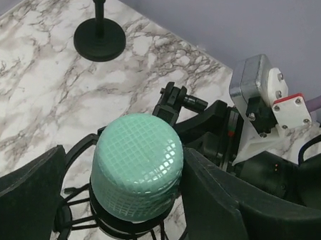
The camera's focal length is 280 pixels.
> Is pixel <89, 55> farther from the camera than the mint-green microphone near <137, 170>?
yes
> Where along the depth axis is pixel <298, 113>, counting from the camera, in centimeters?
about 18.5 cm
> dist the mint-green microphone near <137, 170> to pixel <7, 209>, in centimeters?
about 5.1 cm
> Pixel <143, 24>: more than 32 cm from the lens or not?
yes
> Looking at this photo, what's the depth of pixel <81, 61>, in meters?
about 0.558 m
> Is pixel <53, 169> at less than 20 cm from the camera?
yes
